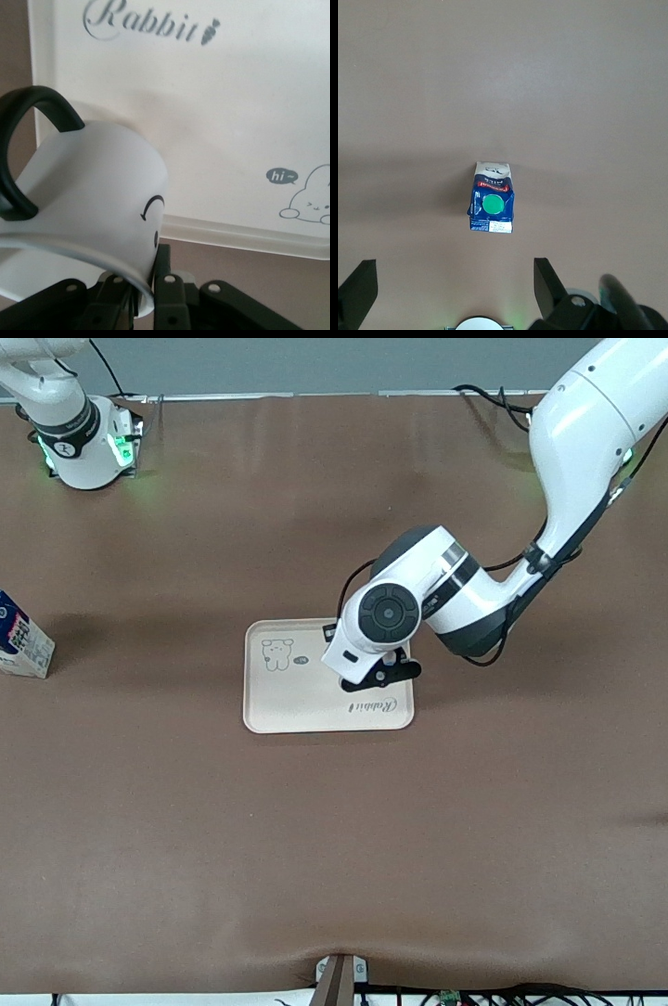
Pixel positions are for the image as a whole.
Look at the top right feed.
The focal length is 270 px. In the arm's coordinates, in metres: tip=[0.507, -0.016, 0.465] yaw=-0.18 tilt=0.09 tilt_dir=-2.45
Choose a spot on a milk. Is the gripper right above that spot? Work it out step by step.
Milk: at (490, 199)
Going straight down, the gripper lands at: (478, 154)
Gap right in the image ≈ 0.026 m
Gap up in the image ≈ -0.044 m
Image right, in the arm's axes = (cos(yaw), sin(yaw)) = (cos(-0.18), sin(-0.18)) = (0.984, -0.179)
Image up, in the arm's axes = (-sin(yaw), cos(yaw)) = (0.179, 0.984)
Move = gap right * image right + gap up * image up = 0.026 * (0.984, -0.179) + (-0.044) * (0.179, 0.984) = (0.018, -0.048) m
Target = tip + move = (0.507, -0.016) + (0.018, -0.048) = (0.525, -0.064) m
Length of the move = sqrt(0.018^2 + (-0.048)^2) = 0.051 m
Lined up (within 0.02 m)? 0.051 >= 0.02, so no
